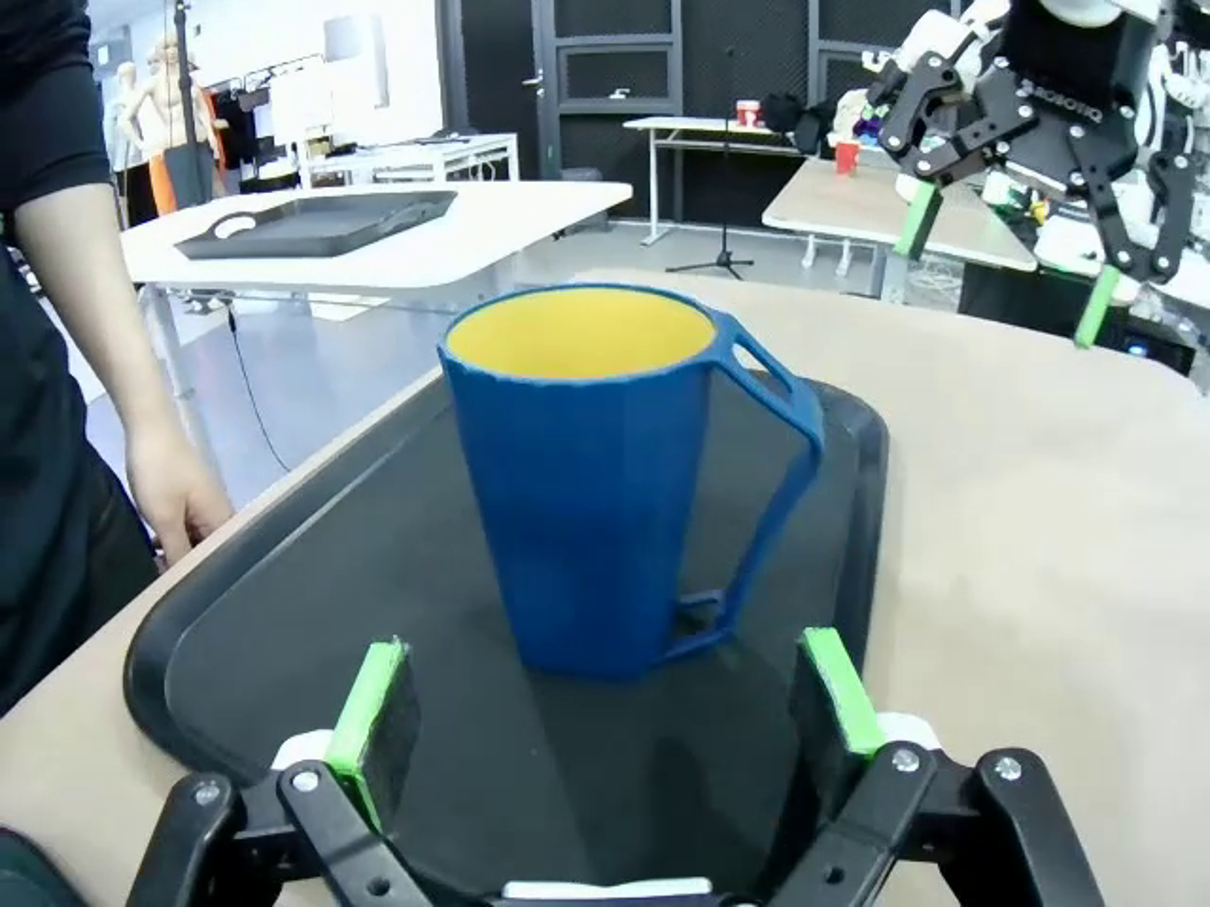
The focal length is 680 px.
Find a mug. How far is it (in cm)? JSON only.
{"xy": [600, 475], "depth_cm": 17.6}
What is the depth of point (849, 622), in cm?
23.6
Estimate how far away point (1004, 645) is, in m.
0.232
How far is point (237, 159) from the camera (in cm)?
475.6
